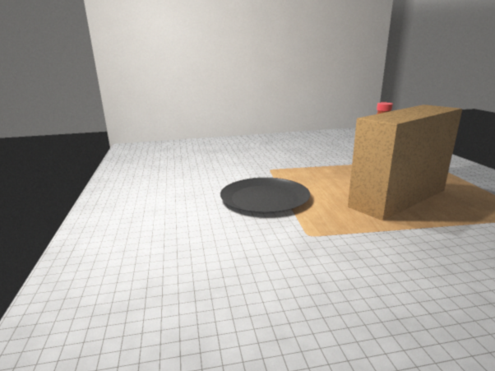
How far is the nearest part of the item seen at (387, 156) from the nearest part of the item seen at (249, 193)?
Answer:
About 75 mm
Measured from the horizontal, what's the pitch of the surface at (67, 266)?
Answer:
About 0 deg
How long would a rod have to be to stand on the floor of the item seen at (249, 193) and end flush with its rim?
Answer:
About 12 mm
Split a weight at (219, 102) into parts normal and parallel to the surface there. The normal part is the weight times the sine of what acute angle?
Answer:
About 0 deg
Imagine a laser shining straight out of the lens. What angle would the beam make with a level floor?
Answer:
About 21 deg
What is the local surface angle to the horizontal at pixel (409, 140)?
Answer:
About 90 deg
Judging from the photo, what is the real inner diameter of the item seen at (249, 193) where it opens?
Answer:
About 189 mm
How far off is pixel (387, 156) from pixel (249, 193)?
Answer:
About 295 mm
